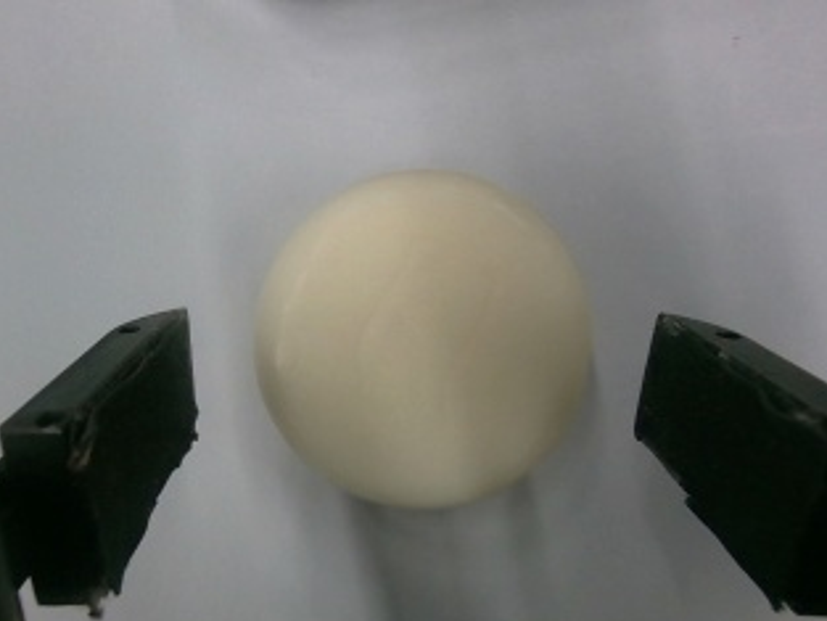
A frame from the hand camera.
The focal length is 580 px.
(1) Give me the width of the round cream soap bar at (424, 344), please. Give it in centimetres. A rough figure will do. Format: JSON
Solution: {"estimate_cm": 6}
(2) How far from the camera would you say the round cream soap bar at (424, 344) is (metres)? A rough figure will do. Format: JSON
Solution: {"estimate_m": 0.10}
